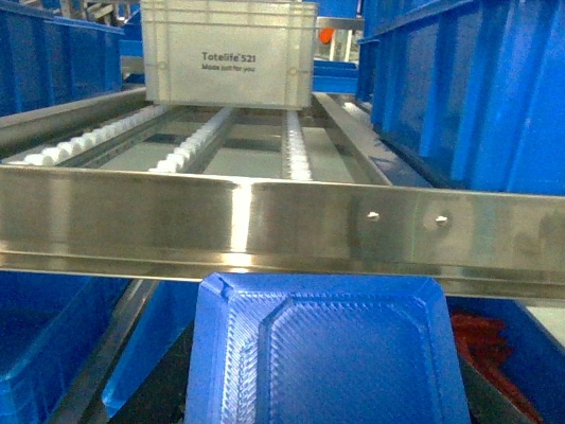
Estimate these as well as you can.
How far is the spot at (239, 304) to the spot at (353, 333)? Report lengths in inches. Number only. 0.7
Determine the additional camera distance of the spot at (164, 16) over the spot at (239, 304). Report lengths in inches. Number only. 33.5
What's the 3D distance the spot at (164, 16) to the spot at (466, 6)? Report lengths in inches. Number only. 28.6
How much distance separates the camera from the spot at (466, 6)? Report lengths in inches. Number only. 14.4
